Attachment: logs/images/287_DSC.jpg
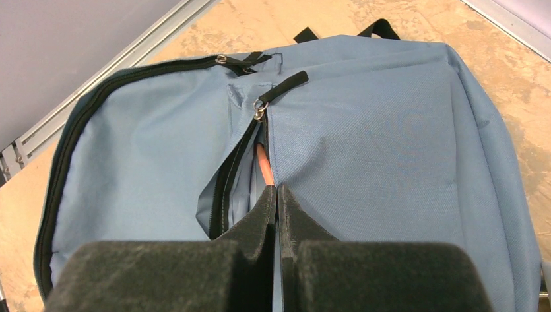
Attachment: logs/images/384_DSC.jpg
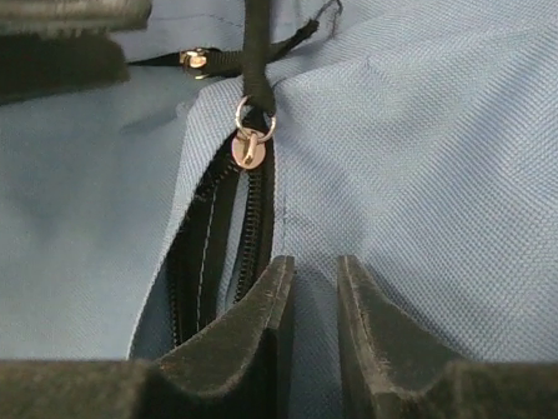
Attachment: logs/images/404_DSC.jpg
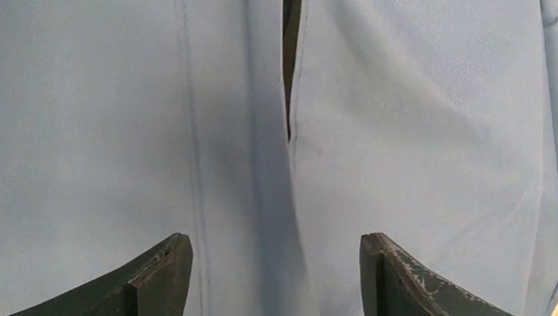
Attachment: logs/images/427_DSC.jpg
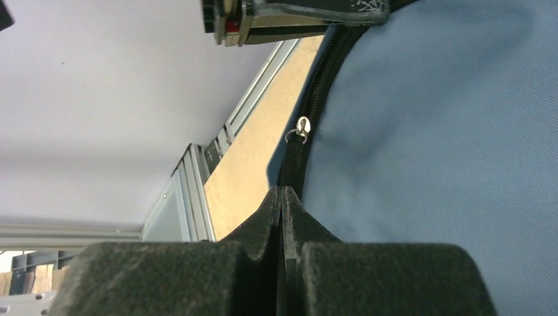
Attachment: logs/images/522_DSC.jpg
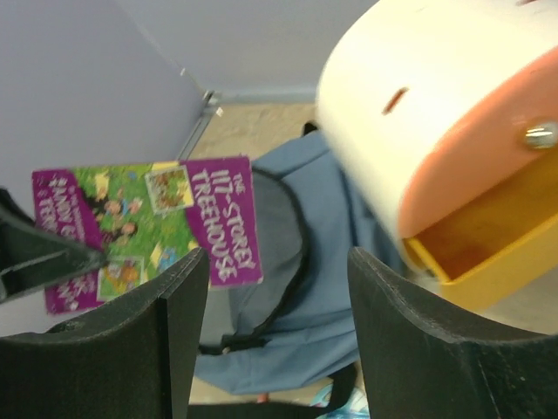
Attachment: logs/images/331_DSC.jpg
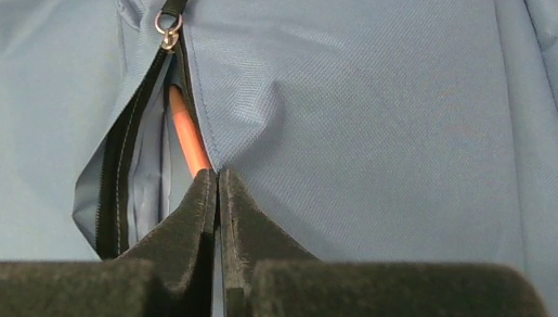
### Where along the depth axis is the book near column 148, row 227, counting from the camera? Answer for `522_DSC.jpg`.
roughly 0.34 meters

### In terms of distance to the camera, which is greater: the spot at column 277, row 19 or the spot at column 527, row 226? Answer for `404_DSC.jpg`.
the spot at column 527, row 226

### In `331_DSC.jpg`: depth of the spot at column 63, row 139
roughly 0.26 meters

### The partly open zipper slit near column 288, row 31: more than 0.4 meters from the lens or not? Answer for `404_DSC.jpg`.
no

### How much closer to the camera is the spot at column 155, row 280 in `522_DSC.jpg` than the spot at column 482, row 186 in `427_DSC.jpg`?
0.04 meters

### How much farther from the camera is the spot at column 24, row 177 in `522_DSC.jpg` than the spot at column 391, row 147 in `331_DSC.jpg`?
0.47 meters

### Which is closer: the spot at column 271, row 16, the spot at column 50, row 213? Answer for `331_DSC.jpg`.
the spot at column 271, row 16

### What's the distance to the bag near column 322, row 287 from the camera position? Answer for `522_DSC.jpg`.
roughly 0.44 meters

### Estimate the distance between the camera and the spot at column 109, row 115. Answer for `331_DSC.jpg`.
roughly 0.25 meters

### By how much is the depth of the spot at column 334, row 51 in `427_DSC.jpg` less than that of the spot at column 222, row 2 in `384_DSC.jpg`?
0.03 meters

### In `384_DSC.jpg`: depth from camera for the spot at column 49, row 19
roughly 0.12 meters

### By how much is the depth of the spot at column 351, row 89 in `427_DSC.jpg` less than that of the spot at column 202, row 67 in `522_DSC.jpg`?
0.66 meters

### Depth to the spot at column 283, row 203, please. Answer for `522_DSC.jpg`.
roughly 0.53 meters

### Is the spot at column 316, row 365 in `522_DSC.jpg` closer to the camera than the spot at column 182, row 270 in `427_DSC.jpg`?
no

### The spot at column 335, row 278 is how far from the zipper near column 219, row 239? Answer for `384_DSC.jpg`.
roughly 0.04 meters

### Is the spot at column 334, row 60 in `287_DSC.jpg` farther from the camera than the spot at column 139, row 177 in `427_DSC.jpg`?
no

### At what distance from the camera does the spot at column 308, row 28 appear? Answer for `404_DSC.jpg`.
roughly 0.18 meters

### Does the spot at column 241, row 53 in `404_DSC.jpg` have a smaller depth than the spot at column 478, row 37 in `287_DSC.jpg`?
yes

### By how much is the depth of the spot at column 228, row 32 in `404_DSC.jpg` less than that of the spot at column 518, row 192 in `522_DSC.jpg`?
0.10 meters

